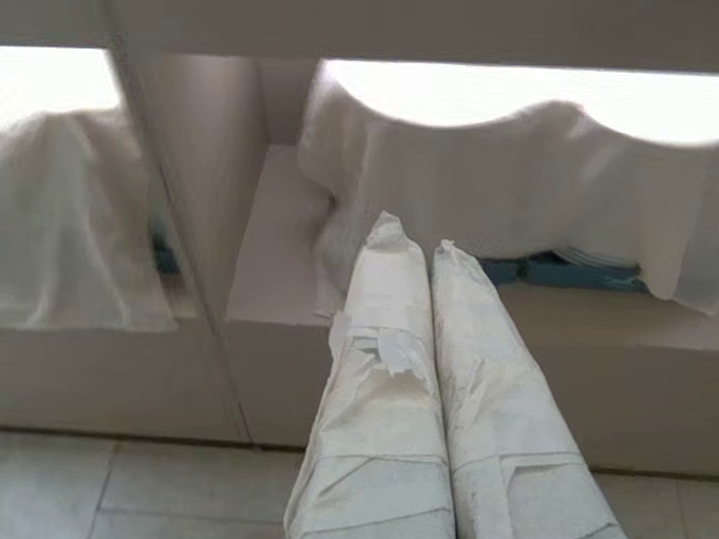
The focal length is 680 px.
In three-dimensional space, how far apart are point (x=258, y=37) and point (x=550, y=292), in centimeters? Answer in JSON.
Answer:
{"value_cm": 52.2}
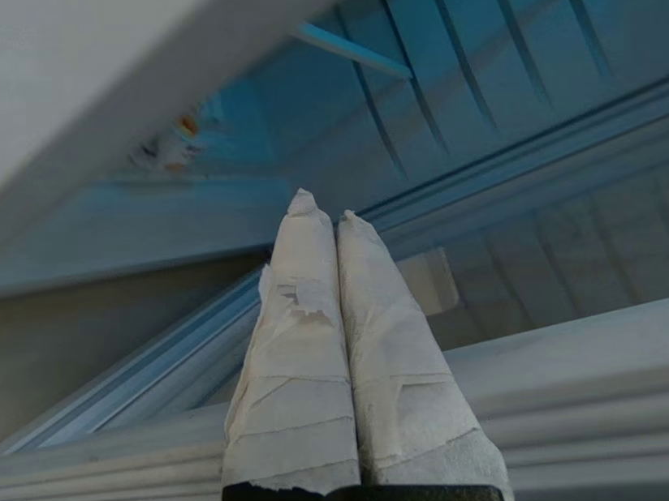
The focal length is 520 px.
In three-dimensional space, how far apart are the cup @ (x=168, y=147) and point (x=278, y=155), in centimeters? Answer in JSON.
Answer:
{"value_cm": 18.0}
